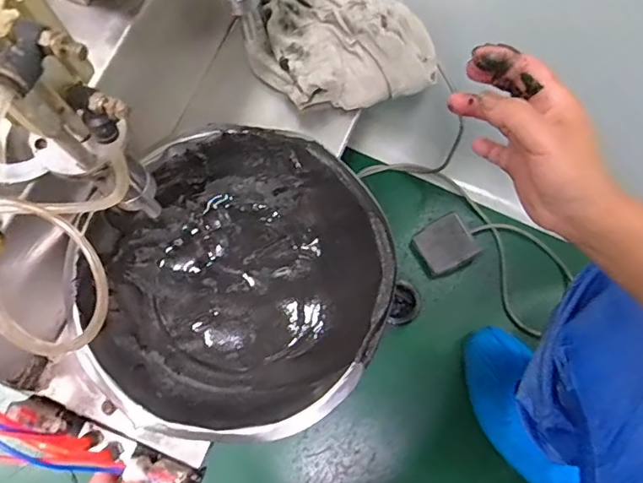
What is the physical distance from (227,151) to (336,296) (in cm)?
16.8

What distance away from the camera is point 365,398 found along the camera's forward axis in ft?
2.46

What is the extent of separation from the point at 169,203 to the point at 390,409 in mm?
478

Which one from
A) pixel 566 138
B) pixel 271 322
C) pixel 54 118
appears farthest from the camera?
pixel 271 322

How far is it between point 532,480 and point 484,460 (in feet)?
0.24

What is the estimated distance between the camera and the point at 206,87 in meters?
0.56

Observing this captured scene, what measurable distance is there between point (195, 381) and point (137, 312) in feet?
0.26

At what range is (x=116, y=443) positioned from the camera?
43.2cm

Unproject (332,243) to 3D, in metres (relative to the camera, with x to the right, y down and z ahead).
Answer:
(0.010, 0.002, 0.451)

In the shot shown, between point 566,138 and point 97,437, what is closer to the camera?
point 566,138

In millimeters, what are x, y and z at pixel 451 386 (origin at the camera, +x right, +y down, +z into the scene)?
(203, 226, 775)

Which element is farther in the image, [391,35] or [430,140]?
[430,140]

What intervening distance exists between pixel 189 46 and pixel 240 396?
0.36 metres

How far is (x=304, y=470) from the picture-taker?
723 mm

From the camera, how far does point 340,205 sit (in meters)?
0.44

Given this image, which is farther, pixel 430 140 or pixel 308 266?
pixel 430 140

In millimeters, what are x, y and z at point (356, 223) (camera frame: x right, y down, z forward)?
(31, -16, 434)

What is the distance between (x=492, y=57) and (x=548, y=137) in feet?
0.27

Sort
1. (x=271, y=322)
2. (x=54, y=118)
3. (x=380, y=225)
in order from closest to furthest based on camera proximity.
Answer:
(x=54, y=118), (x=380, y=225), (x=271, y=322)

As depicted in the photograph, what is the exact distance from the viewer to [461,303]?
0.78 m

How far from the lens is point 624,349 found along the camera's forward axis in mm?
402

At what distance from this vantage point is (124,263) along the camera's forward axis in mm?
442

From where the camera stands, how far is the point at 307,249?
1.516 ft
